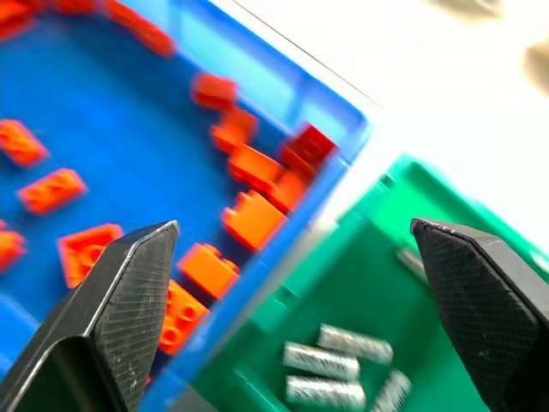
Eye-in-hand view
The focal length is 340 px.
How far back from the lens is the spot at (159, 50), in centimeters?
25.7 centimeters
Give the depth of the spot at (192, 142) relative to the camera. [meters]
0.240 meters
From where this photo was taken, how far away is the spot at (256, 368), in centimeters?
18.5 centimeters
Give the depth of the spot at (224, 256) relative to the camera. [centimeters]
20.9 centimeters
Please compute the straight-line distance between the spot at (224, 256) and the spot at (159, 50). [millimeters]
166 millimeters
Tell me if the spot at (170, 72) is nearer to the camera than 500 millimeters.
yes
